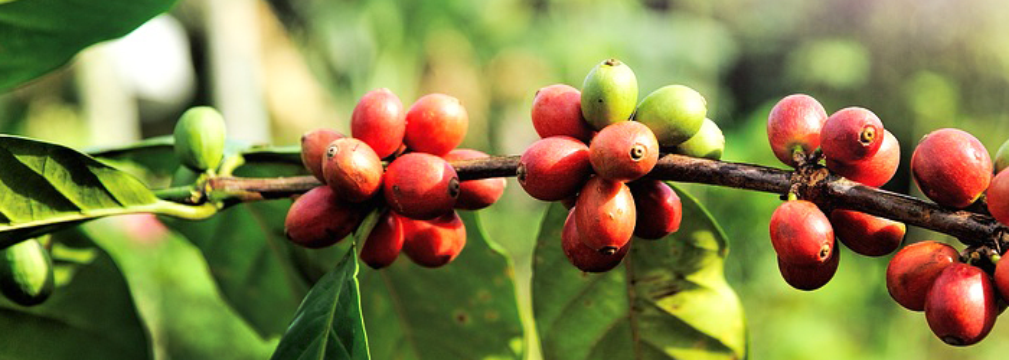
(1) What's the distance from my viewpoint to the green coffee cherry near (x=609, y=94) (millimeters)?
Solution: 295 millimeters
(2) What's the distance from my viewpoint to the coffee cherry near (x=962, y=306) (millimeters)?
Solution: 259 millimeters
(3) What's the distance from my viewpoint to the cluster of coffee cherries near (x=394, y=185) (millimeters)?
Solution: 305 millimeters
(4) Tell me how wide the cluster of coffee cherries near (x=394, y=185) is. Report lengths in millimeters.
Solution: 45 millimeters
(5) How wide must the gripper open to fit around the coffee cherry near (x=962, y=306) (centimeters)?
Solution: 1.3 centimeters
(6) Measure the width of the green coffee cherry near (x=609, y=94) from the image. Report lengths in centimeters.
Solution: 1.2 centimeters
